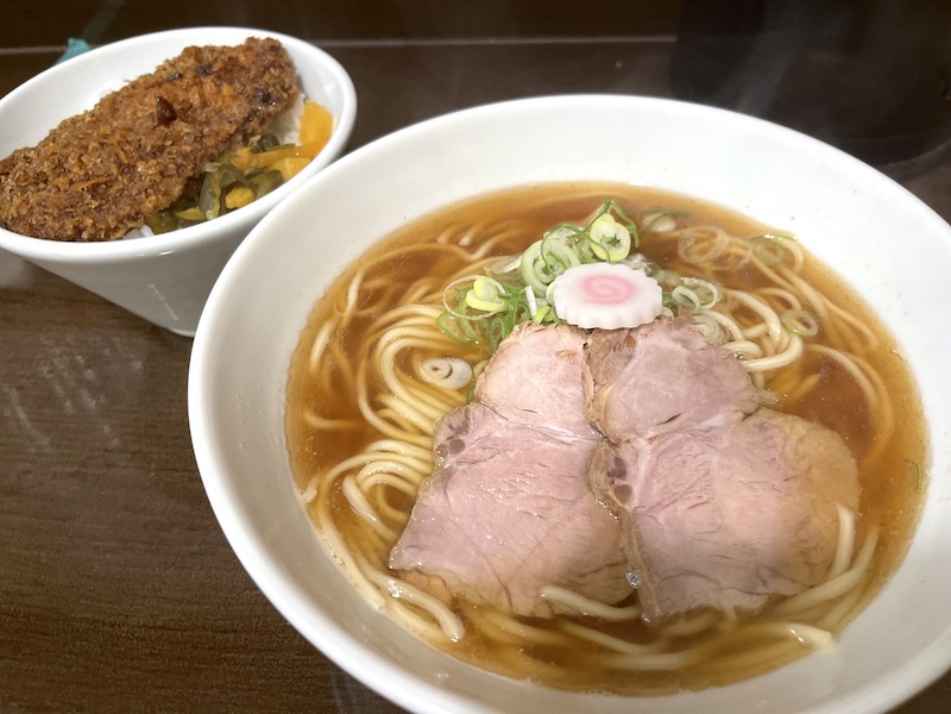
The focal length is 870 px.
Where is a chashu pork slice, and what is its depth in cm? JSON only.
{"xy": [516, 487], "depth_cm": 23.5}
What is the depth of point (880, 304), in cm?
26.8
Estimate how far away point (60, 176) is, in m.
0.289
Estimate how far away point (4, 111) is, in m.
0.334
